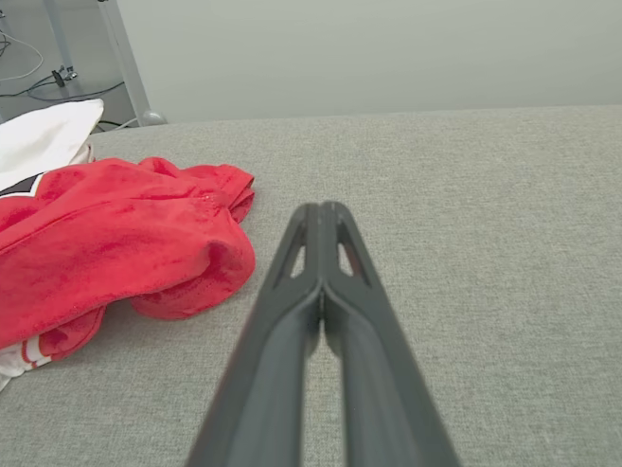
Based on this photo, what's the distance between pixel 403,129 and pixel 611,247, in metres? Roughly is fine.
Approx. 0.20 m.
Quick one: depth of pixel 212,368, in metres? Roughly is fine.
Approx. 0.25 m.
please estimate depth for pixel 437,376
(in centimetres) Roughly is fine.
Approx. 24 cm.
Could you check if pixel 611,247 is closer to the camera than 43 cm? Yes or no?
Yes.
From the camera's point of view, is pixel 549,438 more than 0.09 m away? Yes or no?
Yes.
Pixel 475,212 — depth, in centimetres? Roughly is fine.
Approx. 32 cm.
